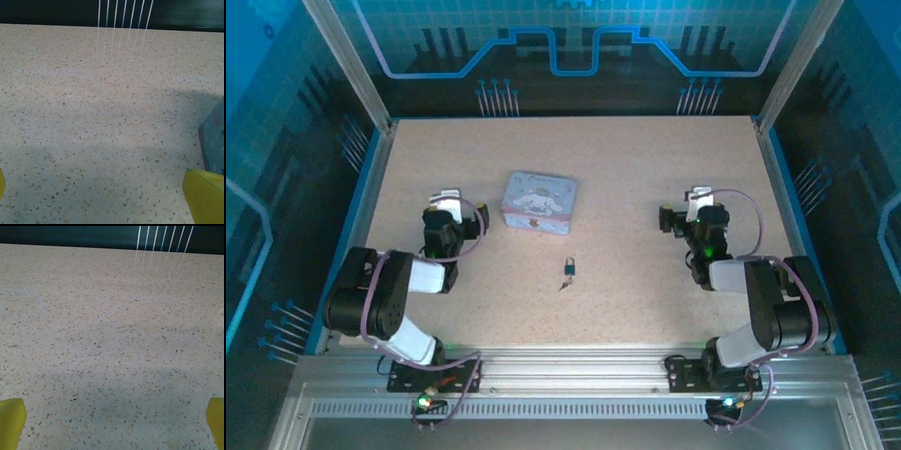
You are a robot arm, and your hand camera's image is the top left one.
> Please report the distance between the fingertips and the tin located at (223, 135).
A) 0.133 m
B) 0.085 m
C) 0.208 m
A
